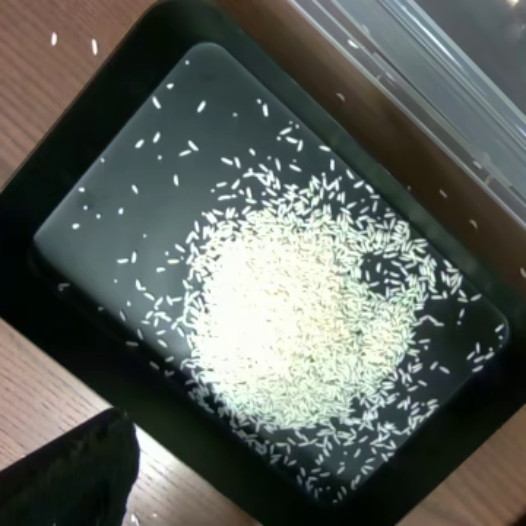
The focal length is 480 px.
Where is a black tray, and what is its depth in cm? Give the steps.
Position in the image: (13, 269)
Edge pixels: (62, 118), (440, 482)
Size in the image = √((440 - 62)² + (482 - 118)²) = 525 px
Physical size ≈ 27.8 cm
Distance from the camera = focal length × physical size / size in the image = 480 × 27.8 / 525 = 25.4 cm
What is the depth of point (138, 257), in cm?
27.1
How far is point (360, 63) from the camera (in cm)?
25.5
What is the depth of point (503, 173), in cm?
26.5
